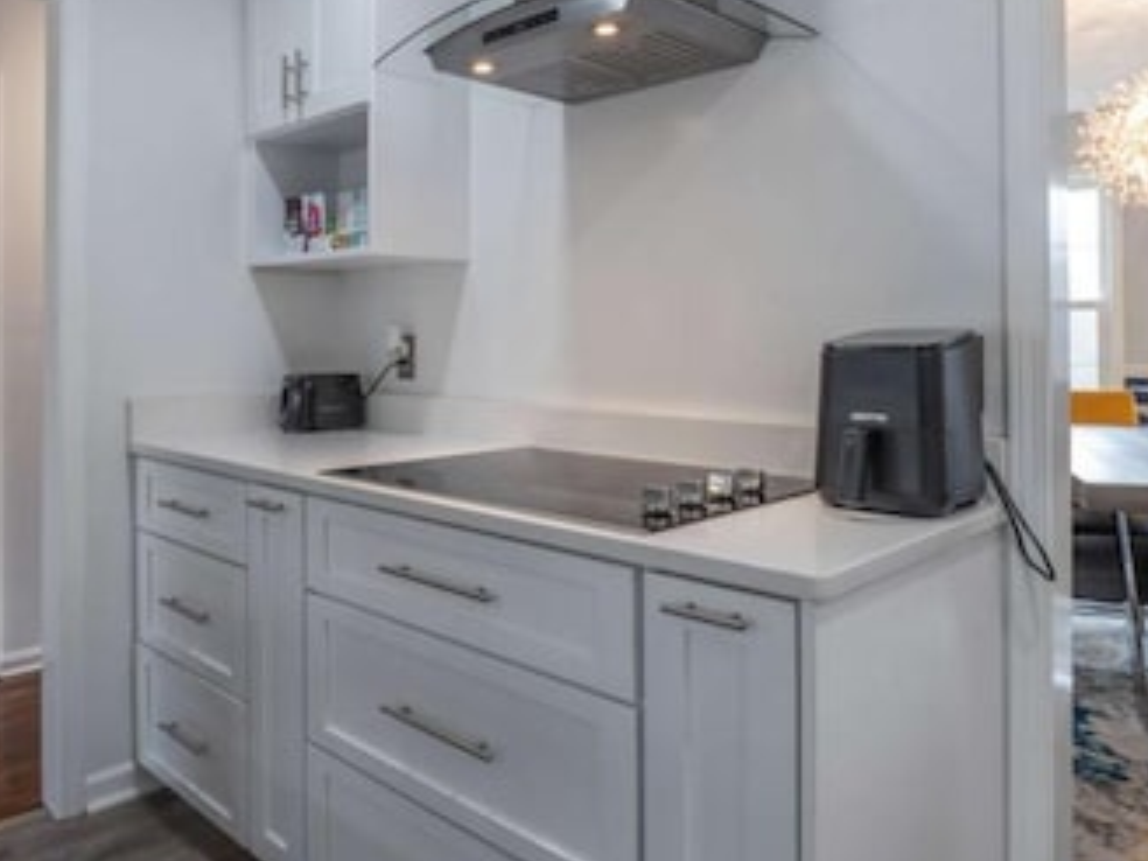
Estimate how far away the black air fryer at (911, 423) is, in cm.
136.0
